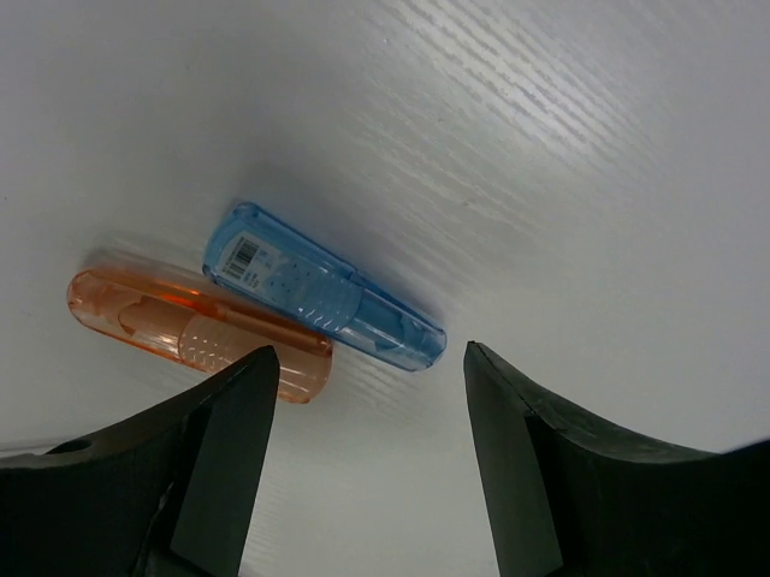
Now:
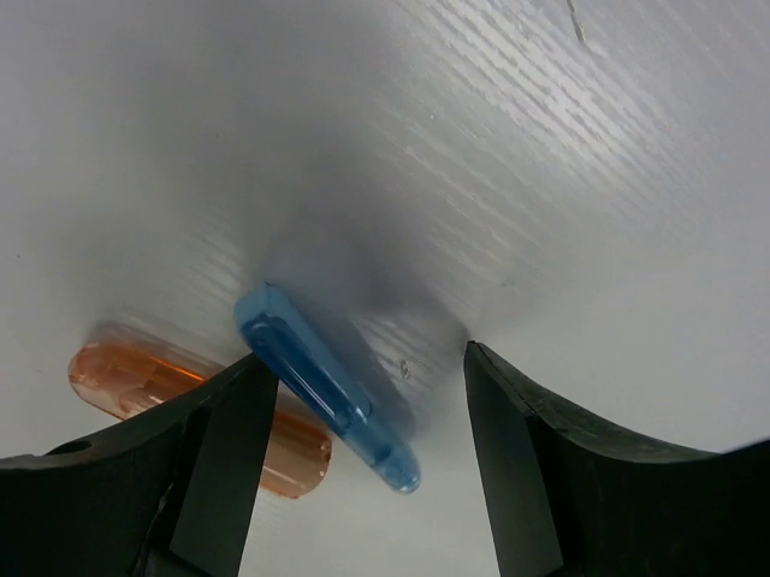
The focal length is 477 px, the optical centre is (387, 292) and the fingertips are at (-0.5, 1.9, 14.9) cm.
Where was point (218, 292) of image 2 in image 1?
[201, 210]
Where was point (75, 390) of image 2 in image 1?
[75, 316]
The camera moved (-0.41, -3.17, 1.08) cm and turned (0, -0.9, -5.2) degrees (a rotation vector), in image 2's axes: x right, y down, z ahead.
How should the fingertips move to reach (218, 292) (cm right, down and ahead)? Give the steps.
Same point in image 1: (201, 210)
Lens distortion: small
Corrected for the turn = (201, 210) rotated by (0, 0.9, 5.2) degrees = (218, 194)
Parallax in y = 194 - 292 = -98 px
Pixels from centre = 194 - 292 = -98 px
Depth = (focal length · move down - pixels from centre · move ahead) / parallax = (477 · (-3.17) - (-98) · 1.08) / (-98) = (-1512.09 - (-105.84)) / (-98) = -1406.25 / (-98) = 14.3 cm
Right of the camera = (x - centre x) · depth / focal length = (218 - 387) · 14.3 / 477 = -5.1 cm
Down from the camera = (y - centre y) · depth / focal length = (292 - 292) · 14.3 / 477 = 0.0 cm
From the fingertips = (right, down, depth) - fingertips = (-5.1, 0.0, 14.3) - (-0.5, 1.9, 14.9) = (-4.6, -1.9, -0.6) cm
Between the fingers? maybe
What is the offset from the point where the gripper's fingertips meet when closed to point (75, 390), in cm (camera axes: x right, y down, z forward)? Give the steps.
Same point in image 1: (75, 316)
Lens distortion: small
Corrected for the turn = (75, 316) rotated by (0, 0.9, 5.2) degrees = (85, 288)
Parallax in y = 288 - 390 = -102 px
Pixels from centre = 288 - 292 = -4 px
Depth = (focal length · move down - pixels from centre · move ahead) / parallax = (477 · (-3.17) - (-4) · 1.08) / (-102) = (-1512.09 - (-4.32)) / (-102) = -1507.77 / (-102) = 14.8 cm
Right of the camera = (x - centre x) · depth / focal length = (75 - 387) · 14.8 / 477 = -9.7 cm
Down from the camera = (y - centre y) · depth / focal length = (390 - 292) · 14.8 / 477 = 3.0 cm
From the fingertips = (right, down, depth) - fingertips = (-9.7, 3.0, 14.8) - (-0.5, 1.9, 14.9) = (-9.2, 1.1, -0.1) cm
Between the fingers? no
